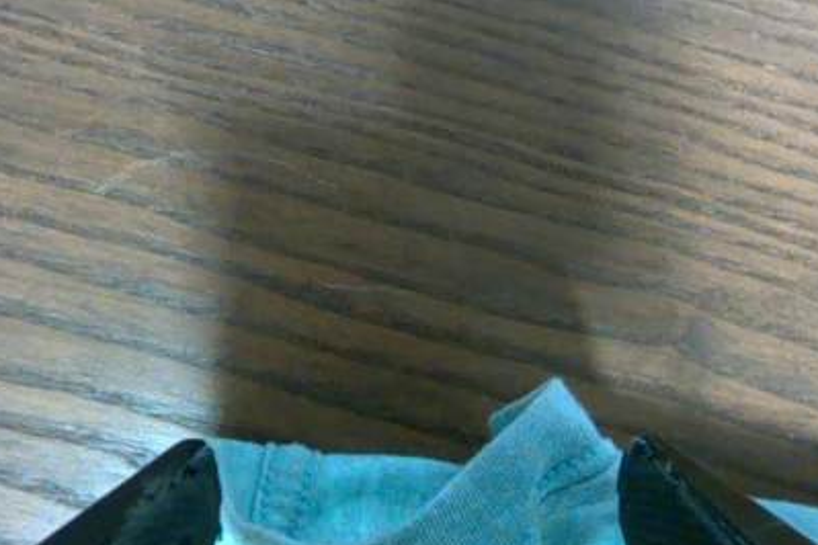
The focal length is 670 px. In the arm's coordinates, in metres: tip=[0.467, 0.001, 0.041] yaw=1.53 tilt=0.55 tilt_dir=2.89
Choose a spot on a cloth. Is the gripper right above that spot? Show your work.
Cloth: at (355, 529)
Where the gripper would land: (388, 411)
Offset right in the image ≈ -0.007 m
Offset up in the image ≈ -0.022 m
Image right, in the arm's axes = (cos(yaw), sin(yaw)) = (cos(1.53), sin(1.53)) = (0.041, 0.999)
Image up, in the arm's axes = (-sin(yaw), cos(yaw)) = (-0.999, 0.041)
Move = offset right * image right + offset up * image up = -0.007 * (0.041, 0.999) + (-0.022) * (-0.999, 0.041) = (0.022, -0.008) m
Goal = tip + move = (0.467, 0.001) + (0.022, -0.008) = (0.489, -0.007) m
Length of the move = sqrt(0.022^2 + (-0.008)^2) = 0.023 m
Lined up (within 0.02 m)? 0.023 >= 0.02, so no
